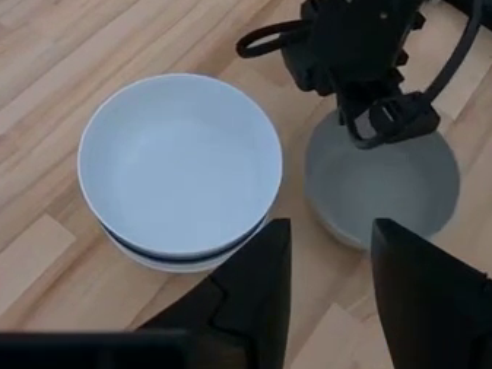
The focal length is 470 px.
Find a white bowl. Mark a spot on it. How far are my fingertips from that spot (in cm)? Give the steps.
Where the fingertips would meet: pixel (337, 244), depth ≈ 11.0 cm
White bowl: pixel (178, 158), depth ≈ 40.1 cm
Ahead = object depth − fingertip depth = 40.1 − 11.0 = 29.1 cm
Right of the fingertips ≈ -10.8 cm
Down from the fingertips ≈ -2.2 cm
Straight-line distance = √(ahead² + right² + down²) = √(29.1² + (-10.8)² + (-2.2)²) = 31.1 cm
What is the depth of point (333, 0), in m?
0.32
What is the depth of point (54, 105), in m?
0.51
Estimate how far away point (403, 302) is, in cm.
8.3
